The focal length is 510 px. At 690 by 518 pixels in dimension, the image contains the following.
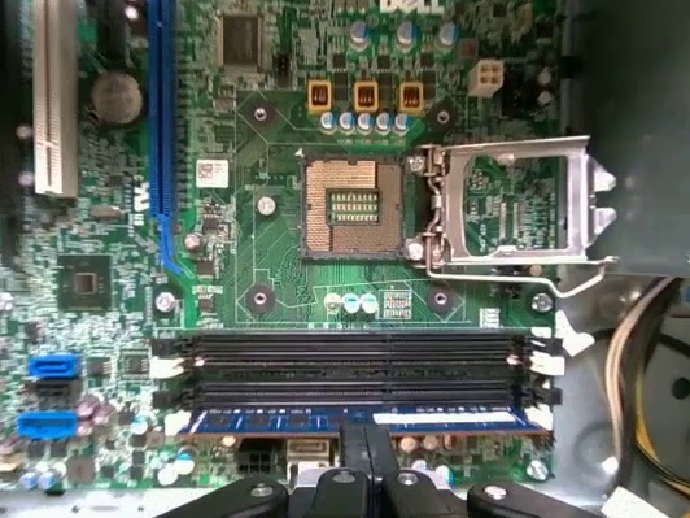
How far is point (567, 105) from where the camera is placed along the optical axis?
228 millimetres

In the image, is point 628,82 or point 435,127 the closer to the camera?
point 628,82

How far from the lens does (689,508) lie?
20.3 cm

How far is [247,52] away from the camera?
210 millimetres

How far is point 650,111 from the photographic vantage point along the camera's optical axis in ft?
0.580

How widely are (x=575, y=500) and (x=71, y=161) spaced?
0.854 ft

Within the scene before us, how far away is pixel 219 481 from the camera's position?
8.31 inches

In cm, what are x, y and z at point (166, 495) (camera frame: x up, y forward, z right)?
(-10.3, 21.5, -7.8)

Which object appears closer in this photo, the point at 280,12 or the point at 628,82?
the point at 628,82

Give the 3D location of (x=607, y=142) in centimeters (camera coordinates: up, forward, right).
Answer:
(4.5, 20.0, 10.0)

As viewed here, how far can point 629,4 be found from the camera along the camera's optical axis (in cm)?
18.9

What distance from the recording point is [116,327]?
20.8 centimetres

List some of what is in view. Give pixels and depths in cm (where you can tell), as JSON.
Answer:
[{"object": "small white sticker", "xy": [212, 172], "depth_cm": 21.0}, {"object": "ram", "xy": [359, 419]}, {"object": "motherboard", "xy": [302, 264], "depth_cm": 21.3}]

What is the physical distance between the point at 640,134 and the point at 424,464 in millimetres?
148

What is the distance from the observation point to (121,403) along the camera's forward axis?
0.208 m

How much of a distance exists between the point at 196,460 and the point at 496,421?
0.123m

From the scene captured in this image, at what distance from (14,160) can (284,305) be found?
122mm

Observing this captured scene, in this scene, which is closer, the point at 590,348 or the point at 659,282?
the point at 659,282
